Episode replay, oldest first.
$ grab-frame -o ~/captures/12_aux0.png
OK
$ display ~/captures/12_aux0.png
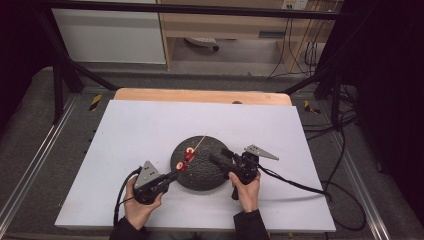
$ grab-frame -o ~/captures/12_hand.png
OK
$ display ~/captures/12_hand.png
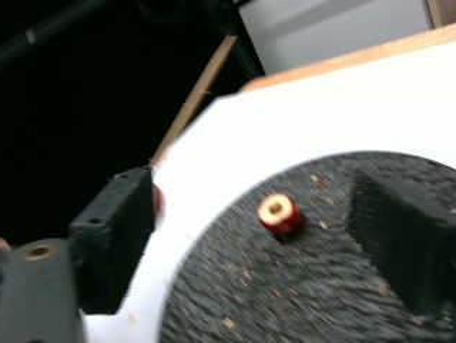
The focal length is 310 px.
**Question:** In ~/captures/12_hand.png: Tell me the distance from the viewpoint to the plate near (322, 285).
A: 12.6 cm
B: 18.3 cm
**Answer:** B

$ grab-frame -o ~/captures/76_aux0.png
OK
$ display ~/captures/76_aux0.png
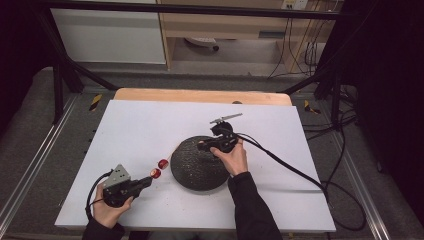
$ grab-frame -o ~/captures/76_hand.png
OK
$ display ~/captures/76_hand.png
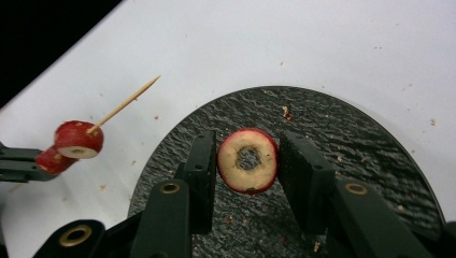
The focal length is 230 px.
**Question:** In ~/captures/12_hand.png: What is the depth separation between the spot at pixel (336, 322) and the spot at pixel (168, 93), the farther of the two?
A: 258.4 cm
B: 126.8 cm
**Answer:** B

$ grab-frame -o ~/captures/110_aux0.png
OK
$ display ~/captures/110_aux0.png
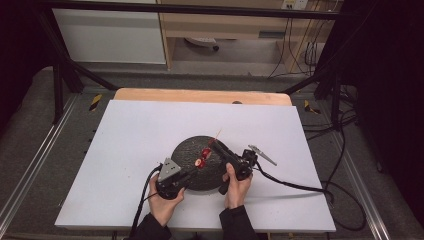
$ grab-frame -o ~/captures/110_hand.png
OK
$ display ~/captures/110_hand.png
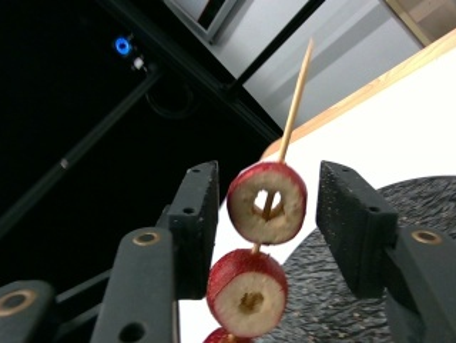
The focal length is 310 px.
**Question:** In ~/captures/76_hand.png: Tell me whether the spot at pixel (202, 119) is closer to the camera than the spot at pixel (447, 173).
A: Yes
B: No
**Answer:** B

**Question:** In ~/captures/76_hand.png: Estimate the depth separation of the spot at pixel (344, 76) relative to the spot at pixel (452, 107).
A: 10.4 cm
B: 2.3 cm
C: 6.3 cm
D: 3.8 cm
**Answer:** D

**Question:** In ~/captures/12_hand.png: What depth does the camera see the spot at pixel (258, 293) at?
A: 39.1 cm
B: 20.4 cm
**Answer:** B

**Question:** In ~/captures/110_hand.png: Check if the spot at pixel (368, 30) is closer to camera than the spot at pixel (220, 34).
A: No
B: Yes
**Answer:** B

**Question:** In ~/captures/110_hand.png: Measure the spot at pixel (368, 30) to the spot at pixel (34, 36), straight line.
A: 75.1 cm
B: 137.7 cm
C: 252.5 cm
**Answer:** B

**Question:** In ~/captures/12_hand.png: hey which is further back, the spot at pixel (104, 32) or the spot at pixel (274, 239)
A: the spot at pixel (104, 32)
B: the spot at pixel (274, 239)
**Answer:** A

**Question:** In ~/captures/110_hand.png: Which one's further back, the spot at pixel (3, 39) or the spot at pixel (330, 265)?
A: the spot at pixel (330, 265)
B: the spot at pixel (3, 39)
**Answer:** B

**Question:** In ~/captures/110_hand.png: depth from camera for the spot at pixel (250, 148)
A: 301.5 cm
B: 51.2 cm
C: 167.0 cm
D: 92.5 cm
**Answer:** C

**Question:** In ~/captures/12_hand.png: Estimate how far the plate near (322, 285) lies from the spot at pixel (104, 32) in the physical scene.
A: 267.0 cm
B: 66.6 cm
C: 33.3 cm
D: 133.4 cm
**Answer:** D

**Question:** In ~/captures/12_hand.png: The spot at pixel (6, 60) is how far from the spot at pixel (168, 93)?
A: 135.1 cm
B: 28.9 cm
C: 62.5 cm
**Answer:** C

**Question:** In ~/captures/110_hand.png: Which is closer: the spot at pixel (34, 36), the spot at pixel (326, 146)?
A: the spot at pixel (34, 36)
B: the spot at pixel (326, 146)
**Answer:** B

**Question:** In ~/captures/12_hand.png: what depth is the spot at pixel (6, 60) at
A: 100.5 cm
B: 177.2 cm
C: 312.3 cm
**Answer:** A

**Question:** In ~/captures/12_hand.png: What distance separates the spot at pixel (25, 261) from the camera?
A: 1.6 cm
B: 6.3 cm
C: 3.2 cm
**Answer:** B

